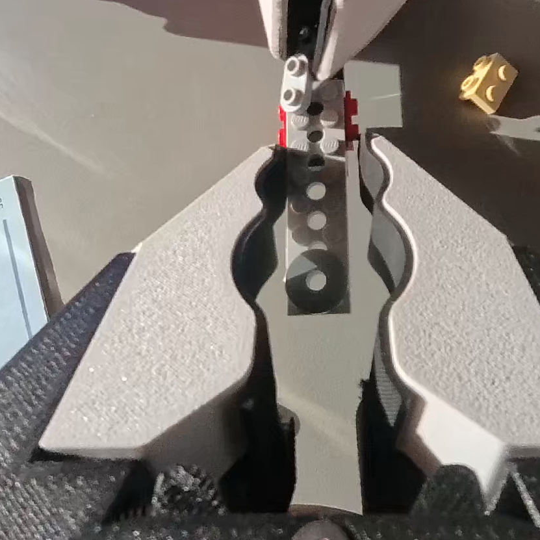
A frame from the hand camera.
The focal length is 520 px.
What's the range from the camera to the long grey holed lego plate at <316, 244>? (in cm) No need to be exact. That's 13 centimetres.
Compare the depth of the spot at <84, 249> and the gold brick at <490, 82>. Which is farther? The farther one is the spot at <84, 249>.
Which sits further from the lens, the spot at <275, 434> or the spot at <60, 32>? The spot at <60, 32>, by depth.
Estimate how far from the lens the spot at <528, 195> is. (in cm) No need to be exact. It's roughly 15 centimetres from the lens.
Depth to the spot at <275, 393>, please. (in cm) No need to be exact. Somewhere near 15 centimetres.
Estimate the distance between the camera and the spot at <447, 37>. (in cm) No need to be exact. 16 centimetres or so.
